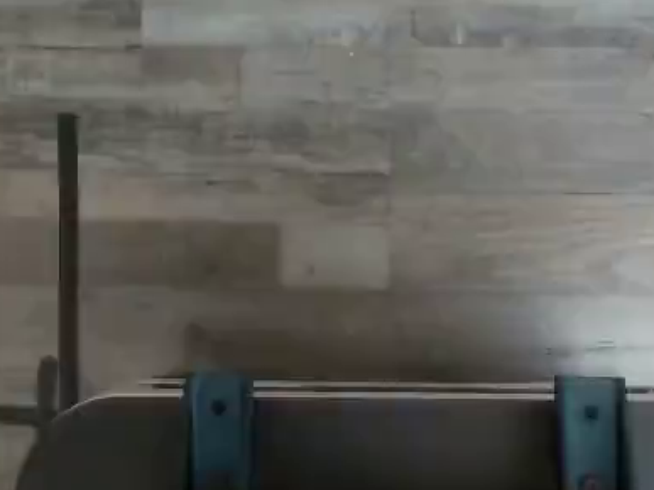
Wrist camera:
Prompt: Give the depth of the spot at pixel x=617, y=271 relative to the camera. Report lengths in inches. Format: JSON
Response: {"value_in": 39}

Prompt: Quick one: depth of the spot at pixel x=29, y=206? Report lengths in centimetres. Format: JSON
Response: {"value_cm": 100}

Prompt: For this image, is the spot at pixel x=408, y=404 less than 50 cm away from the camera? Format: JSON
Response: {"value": false}

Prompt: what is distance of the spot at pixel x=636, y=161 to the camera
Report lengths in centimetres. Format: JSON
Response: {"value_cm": 98}

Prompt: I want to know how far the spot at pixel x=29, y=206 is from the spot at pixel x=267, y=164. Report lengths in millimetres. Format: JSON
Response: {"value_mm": 237}

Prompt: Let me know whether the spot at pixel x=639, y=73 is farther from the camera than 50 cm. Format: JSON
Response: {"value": true}

